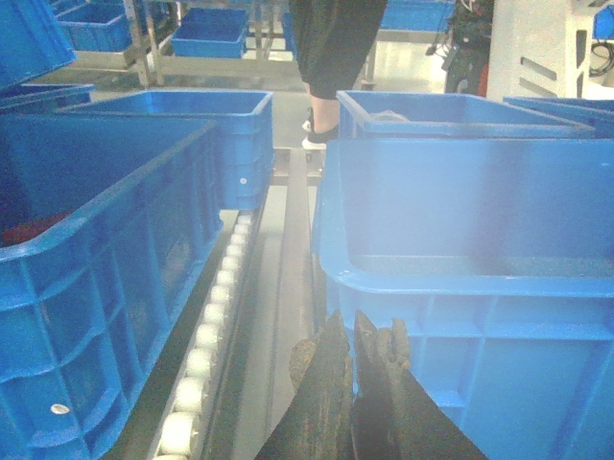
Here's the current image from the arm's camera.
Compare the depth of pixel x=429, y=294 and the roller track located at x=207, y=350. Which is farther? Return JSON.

{"result": "roller track located at x=207, y=350"}

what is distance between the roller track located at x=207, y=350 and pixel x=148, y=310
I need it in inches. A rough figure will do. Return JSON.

{"result_in": 3}

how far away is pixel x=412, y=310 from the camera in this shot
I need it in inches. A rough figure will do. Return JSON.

{"result_in": 7}

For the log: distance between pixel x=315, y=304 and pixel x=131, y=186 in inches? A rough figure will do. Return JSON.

{"result_in": 9}

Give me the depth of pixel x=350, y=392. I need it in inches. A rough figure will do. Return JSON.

{"result_in": 3}

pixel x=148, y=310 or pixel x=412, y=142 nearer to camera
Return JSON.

{"result": "pixel x=148, y=310"}

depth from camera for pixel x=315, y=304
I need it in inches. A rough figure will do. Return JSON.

{"result_in": 17}

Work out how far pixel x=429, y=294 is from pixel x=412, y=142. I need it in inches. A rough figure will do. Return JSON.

{"result_in": 13}

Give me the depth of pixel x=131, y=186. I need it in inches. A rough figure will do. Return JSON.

{"result_in": 11}

